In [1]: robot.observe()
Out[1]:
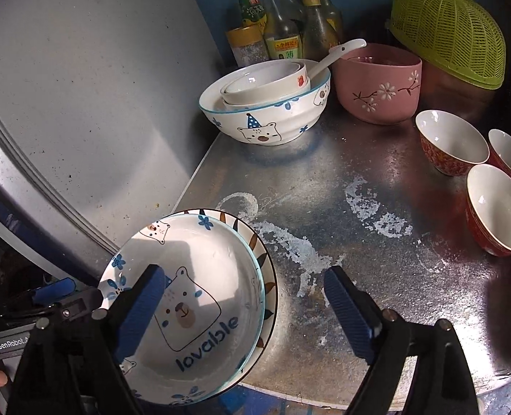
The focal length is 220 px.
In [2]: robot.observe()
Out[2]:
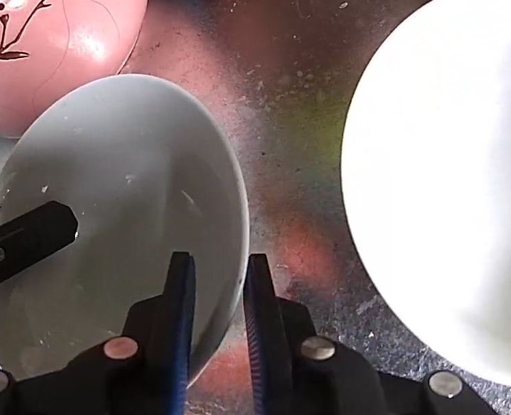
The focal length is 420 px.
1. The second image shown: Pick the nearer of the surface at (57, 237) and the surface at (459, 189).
The surface at (459, 189) is closer.
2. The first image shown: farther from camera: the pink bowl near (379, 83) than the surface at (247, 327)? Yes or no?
yes
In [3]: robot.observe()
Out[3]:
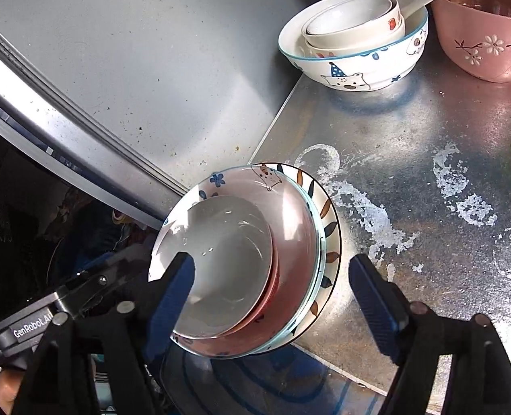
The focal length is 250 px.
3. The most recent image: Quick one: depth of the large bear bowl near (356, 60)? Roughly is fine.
It's 7 in away.
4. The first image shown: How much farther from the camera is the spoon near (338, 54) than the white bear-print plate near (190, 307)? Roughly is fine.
Just about 2 in.
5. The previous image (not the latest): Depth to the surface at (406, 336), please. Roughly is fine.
Its depth is about 5 in.
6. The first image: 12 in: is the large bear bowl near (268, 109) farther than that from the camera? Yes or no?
no
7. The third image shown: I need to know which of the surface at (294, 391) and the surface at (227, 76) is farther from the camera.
I think the surface at (227, 76).
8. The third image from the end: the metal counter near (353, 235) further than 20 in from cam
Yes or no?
no
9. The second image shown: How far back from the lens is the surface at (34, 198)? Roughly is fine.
That's 6 in.
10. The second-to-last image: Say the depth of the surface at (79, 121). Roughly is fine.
Depth: 6 in.
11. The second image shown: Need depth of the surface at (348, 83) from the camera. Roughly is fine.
That's 6 in.
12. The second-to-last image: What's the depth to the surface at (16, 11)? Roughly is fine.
Roughly 5 in.
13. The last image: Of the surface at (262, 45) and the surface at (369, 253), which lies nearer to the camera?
The surface at (369, 253).
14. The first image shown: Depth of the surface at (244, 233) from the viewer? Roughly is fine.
Around 8 in.
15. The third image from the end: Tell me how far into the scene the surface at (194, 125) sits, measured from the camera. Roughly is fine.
16 in from the camera.
